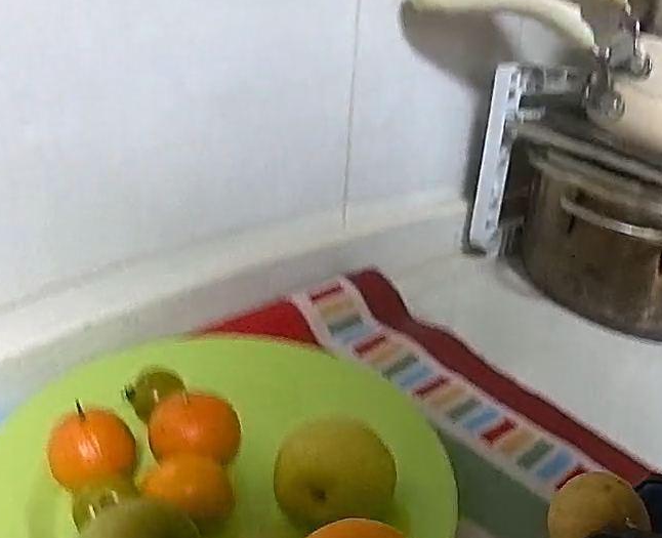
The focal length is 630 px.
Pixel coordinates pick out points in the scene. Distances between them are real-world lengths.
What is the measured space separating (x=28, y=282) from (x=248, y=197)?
0.474 feet

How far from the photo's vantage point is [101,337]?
334 mm

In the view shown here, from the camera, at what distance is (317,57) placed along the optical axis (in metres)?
0.389

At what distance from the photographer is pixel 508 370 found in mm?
379

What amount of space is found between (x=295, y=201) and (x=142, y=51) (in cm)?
15.2

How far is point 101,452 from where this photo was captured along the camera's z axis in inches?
9.84

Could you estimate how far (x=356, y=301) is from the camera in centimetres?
41.2

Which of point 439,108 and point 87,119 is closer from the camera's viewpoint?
point 87,119

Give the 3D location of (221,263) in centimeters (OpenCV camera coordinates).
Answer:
(-6.7, -0.5, 38.5)

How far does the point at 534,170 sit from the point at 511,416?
0.726 ft

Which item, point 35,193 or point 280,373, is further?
point 280,373

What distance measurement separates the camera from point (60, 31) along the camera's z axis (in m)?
0.277

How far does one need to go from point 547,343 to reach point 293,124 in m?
0.223

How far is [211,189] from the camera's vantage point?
0.373 meters

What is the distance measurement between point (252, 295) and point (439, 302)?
14.0cm

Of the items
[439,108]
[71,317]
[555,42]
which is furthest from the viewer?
[555,42]

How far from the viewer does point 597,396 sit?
1.183 ft

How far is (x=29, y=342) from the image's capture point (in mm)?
308

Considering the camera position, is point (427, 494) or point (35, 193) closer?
point (427, 494)

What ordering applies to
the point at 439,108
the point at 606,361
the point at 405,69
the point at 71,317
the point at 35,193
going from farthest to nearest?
the point at 439,108 → the point at 405,69 → the point at 606,361 → the point at 71,317 → the point at 35,193

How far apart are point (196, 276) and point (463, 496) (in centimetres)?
20.1

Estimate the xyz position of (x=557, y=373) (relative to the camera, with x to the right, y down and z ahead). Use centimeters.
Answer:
(14.4, 6.2, 37.9)

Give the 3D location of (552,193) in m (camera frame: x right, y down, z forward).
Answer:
(0.160, -0.062, 0.444)
